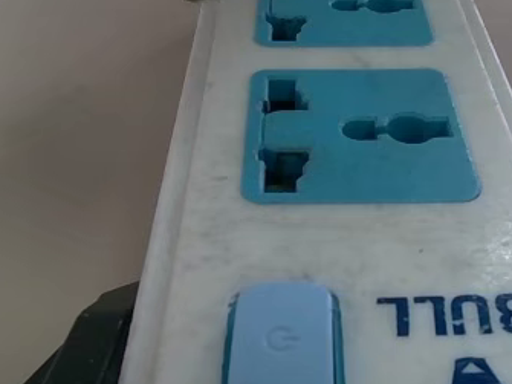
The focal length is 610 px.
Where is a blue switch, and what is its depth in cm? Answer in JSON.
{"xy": [283, 374], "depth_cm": 6.1}
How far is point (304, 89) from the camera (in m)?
0.099
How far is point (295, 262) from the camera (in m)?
0.076
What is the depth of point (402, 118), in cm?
9.5
